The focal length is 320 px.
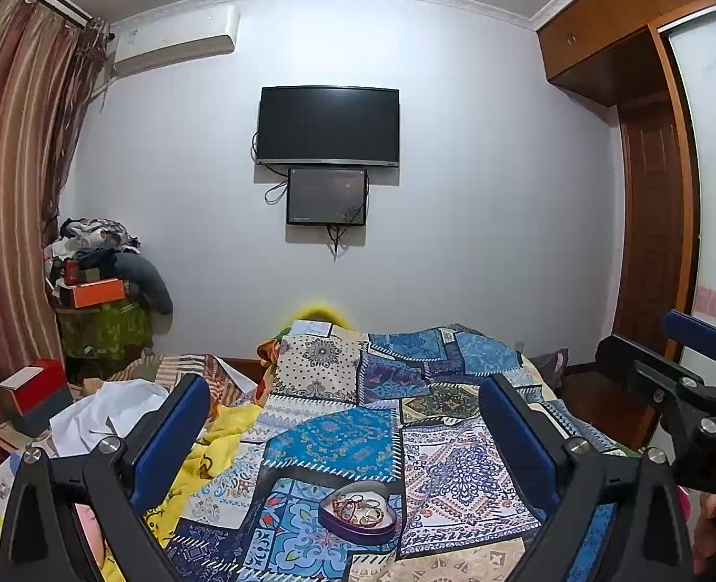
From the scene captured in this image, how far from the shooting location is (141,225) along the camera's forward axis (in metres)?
1.572

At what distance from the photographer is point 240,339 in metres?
1.751

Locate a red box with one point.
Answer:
[36, 393]

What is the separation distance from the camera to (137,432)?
0.240ft

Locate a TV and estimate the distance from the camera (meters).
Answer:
(329, 125), 1.499 meters

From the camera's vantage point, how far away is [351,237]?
5.537 ft

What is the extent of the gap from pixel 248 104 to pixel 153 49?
79.4 centimetres

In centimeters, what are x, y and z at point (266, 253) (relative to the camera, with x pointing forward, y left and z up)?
(167.2, 48.4, 20.0)

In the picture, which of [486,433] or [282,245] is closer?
[486,433]

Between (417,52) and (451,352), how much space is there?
5.467 ft

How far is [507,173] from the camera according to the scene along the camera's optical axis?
1.674 meters

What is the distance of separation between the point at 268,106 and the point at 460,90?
109.7cm

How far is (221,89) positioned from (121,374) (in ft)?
5.151

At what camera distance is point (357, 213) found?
159.2 cm

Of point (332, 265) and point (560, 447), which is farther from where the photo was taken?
point (332, 265)

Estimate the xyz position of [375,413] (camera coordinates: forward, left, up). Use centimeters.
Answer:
(67.2, -4.1, -26.8)

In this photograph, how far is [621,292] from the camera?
1751 millimetres

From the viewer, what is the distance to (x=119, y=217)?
5.070 ft

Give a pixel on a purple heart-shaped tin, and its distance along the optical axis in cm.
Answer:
(361, 513), 34.7 cm

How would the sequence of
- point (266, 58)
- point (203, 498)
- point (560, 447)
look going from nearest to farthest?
point (560, 447)
point (203, 498)
point (266, 58)

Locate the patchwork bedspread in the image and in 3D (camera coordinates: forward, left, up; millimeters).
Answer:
(454,478), at (389, -139, -265)
